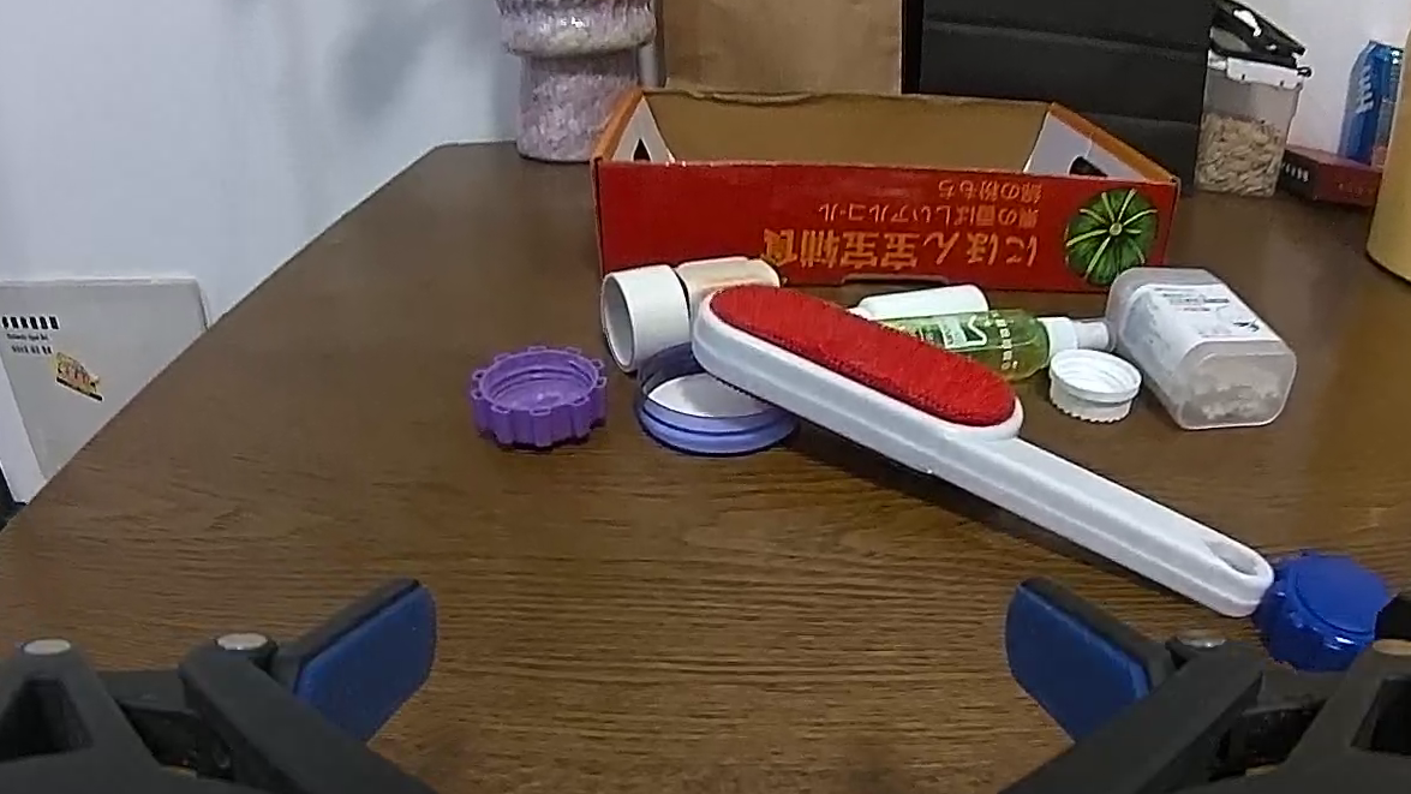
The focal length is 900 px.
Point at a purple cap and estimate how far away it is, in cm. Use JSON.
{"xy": [537, 395], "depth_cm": 34.8}
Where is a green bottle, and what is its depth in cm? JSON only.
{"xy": [1011, 341], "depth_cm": 37.9}
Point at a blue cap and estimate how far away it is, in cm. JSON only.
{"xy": [1325, 602], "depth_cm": 23.2}
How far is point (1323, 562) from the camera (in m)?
0.249
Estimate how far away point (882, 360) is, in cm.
32.3
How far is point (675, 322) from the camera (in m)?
0.388
